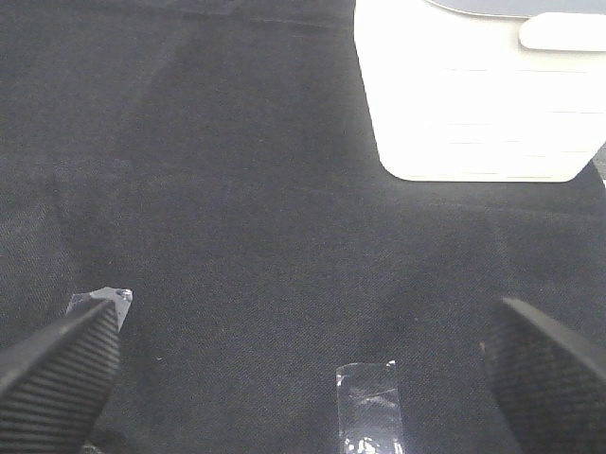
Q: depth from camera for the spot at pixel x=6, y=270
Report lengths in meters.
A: The depth is 0.365 m.
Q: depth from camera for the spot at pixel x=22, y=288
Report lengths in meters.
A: The depth is 0.358 m.
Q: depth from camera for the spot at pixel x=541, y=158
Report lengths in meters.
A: The depth is 0.430 m.
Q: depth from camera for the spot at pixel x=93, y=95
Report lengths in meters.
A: The depth is 0.477 m.
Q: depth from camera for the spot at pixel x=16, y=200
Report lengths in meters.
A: The depth is 0.401 m.
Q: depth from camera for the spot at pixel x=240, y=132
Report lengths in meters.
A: The depth is 0.462 m.
